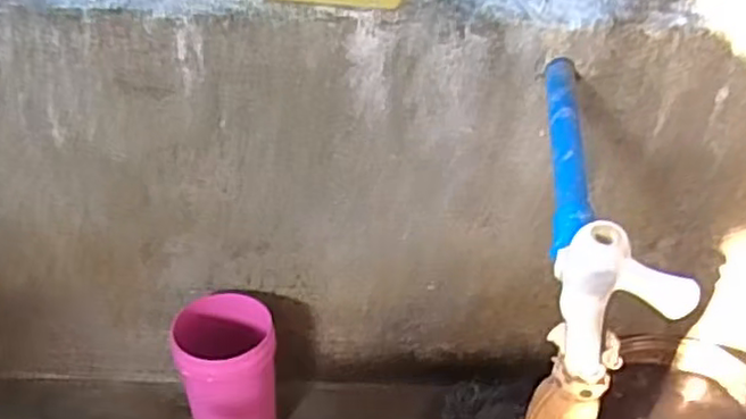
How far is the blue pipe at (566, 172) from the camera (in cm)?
48.8
